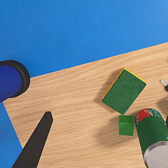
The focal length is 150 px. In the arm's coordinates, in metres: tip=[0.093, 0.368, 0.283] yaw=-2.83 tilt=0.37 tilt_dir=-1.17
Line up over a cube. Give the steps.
Cube: pixel (126, 125)
Spot straight below the gripper: (112, 65)
Error right in the image ≈ 0.035 m
Error up in the image ≈ -0.131 m
Image right, in the arm's axes = (cos(yaw), sin(yaw)) = (cos(-2.83), sin(-2.83)) = (-0.952, -0.307)
Image up, in the arm's axes = (-sin(yaw), cos(yaw)) = (0.307, -0.952)
Move = error right × image right + error up × image up = 0.035 × (-0.952, -0.307) + (-0.131) × (0.307, -0.952) = (-0.074, 0.114) m
New position = tip + move = (0.093, 0.368) + (-0.074, 0.114) = (0.019, 0.482) m
Distance to move = √((-0.074)² + 0.114²) = 0.136 m
Lined up to begin with (within 0.02 m)? 0.136 ≥ 0.02, so no
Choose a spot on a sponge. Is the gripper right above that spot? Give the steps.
Sponge: pixel (123, 91)
Spot straight below the gripper: (112, 65)
Error right in the image ≈ 0.026 m
Error up in the image ≈ -0.050 m
Image right, in the arm's axes = (cos(yaw), sin(yaw)) = (cos(-2.83), sin(-2.83)) = (-0.952, -0.307)
Image up, in the arm's axes = (-sin(yaw), cos(yaw)) = (0.307, -0.952)
Move = error right × image right + error up × image up = 0.026 × (-0.952, -0.307) + (-0.050) × (0.307, -0.952) = (-0.040, 0.040) m
New position = tip + move = (0.093, 0.368) + (-0.040, 0.040) = (0.053, 0.408) m
Distance to move = √((-0.040)² + 0.040²) = 0.057 m
Lined up (within 0.02 m)? 0.057 ≥ 0.02, so no
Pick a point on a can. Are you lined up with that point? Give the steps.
Can: pixel (155, 143)
Spot straight below the gripper: (112, 65)
Error right in the image ≈ 0.074 m
Error up in the image ≈ -0.105 m
Image right, in the arm's axes = (cos(yaw), sin(yaw)) = (cos(-2.83), sin(-2.83)) = (-0.952, -0.307)
Image up, in the arm's axes = (-sin(yaw), cos(yaw)) = (0.307, -0.952)
Move = error right × image right + error up × image up = 0.074 × (-0.952, -0.307) + (-0.105) × (0.307, -0.952) = (-0.103, 0.077) m
New position = tip + move = (0.093, 0.368) + (-0.103, 0.077) = (-0.010, 0.445) m
Distance to move = √((-0.103)² + 0.077²) = 0.129 m
Lined up (within 0.02 m)? 0.129 ≥ 0.02, so no
